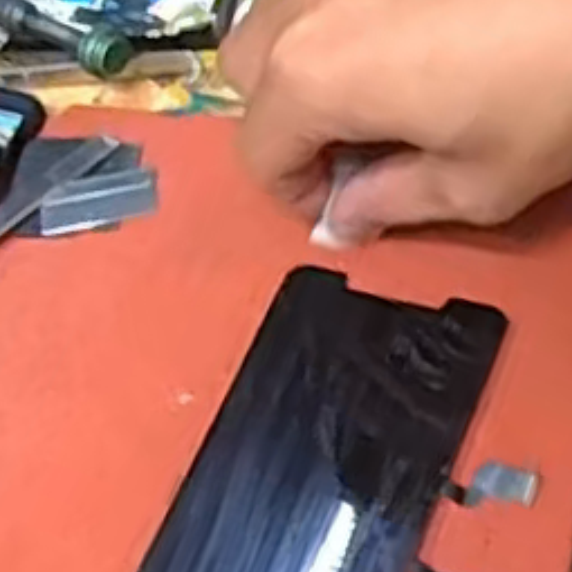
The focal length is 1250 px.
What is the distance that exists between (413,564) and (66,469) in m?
0.104

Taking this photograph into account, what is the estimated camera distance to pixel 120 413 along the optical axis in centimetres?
36.6

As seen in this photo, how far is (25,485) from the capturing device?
36.0cm

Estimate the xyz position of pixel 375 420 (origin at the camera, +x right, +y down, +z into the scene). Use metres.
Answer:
(0.025, 0.037, 0.344)

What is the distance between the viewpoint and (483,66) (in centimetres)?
28.9

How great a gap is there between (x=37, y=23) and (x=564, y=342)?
8.61 inches

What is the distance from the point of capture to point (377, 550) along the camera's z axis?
325 mm

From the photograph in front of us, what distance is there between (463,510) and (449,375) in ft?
0.130

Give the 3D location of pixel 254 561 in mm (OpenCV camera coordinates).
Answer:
(-8, 73, 333)

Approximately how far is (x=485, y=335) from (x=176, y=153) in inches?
4.94

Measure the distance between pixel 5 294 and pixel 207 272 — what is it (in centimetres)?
6.6

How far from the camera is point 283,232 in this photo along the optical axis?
38.7 cm

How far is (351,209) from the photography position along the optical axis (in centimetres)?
35.7

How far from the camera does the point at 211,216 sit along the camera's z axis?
0.398m

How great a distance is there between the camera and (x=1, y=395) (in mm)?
379

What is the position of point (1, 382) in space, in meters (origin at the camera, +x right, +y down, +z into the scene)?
(-0.085, 0.029, 0.381)

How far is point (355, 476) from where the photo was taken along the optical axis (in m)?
0.337

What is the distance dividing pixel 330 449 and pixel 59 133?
6.22 inches
